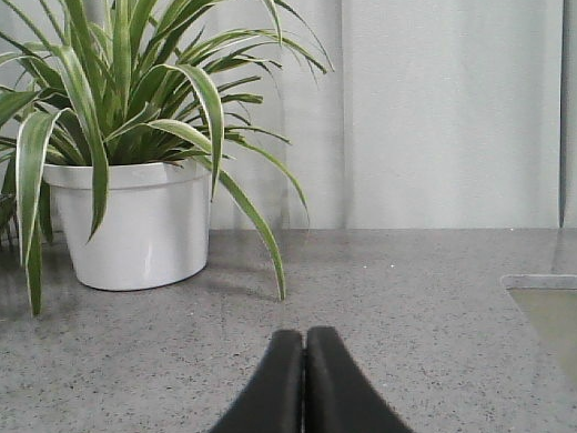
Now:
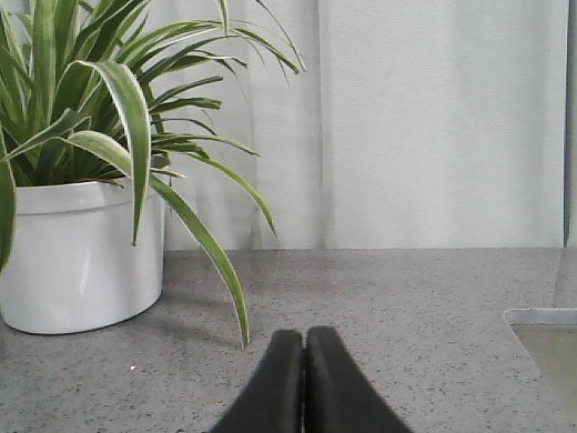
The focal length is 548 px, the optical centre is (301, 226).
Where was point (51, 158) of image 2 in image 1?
[128, 142]
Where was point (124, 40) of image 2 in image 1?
[184, 47]
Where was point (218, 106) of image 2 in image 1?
[260, 100]
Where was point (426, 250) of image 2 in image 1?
[436, 230]
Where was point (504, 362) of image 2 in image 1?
[497, 312]
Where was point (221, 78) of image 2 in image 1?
[259, 77]
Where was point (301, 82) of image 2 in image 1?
[327, 81]
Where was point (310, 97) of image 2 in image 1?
[334, 94]
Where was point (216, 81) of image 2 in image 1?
[255, 80]
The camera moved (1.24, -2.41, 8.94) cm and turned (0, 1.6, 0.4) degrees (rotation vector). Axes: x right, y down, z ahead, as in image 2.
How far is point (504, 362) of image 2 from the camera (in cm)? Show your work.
Same point in image 1: (497, 312)
Lens distortion: small
Without the rotation = (497, 312) rotated by (0, -1.6, -0.4) degrees = (480, 310)
Shift in y = 310 - 362 = -52 px
Pixels from centre = 310 - 226 = 84 px
Depth = (focal length * move down - pixels from centre * move ahead) / shift = (548 * (-2.41) - 84 * 8.94) / (-52) = (-1320.68 - 750.96) / (-52) = -2071.64 / (-52) = 39.8 cm
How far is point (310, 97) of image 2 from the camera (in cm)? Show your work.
Same point in image 1: (334, 94)
Lens distortion: small
Without the rotation = (334, 94) rotated by (0, -1.6, -0.4) degrees = (318, 94)
Shift in x = 318 - 310 = 8 px, too small to triangulate
Depth by eye ≈ 63.0 cm
